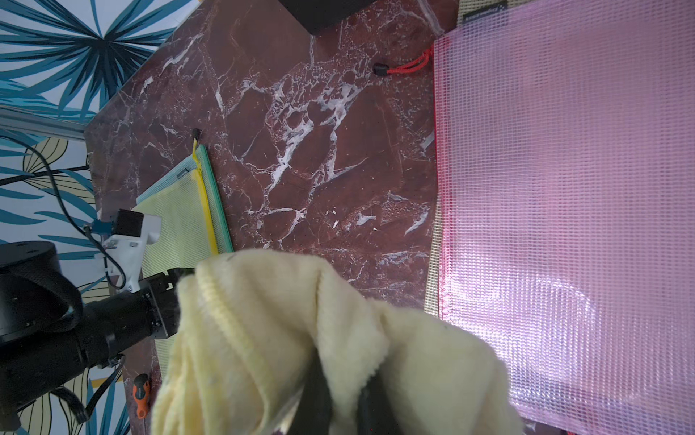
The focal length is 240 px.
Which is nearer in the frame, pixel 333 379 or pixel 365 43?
pixel 333 379

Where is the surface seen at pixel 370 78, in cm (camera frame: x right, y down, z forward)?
(3.4, -15.0, 28.7)

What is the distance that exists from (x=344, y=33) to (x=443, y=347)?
0.332 m

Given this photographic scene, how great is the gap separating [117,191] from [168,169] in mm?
201

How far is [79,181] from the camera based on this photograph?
2.111 ft

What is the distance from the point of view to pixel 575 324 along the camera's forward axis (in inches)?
8.21

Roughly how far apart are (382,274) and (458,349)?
0.649ft

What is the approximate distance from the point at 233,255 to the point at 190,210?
413 millimetres

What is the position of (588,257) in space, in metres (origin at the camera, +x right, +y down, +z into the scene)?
(0.207, 0.033, 0.204)

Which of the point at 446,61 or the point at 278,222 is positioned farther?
the point at 278,222

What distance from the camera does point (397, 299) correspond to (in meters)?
0.278

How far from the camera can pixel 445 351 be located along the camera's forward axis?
8.8cm

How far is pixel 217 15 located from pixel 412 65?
0.347m

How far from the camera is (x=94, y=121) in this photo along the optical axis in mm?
596

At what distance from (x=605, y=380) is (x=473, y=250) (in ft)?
0.443

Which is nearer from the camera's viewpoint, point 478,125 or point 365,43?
point 478,125

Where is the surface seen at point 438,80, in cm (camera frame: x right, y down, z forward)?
(10.0, -13.0, 25.2)

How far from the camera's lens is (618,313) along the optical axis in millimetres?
197

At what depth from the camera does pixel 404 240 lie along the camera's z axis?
10.77 inches

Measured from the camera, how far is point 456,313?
0.250 metres

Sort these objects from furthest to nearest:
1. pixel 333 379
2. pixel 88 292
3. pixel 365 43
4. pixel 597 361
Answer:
pixel 88 292 → pixel 365 43 → pixel 597 361 → pixel 333 379

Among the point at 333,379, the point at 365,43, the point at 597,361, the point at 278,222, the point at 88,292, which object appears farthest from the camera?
the point at 88,292

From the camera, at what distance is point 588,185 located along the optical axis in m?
0.203
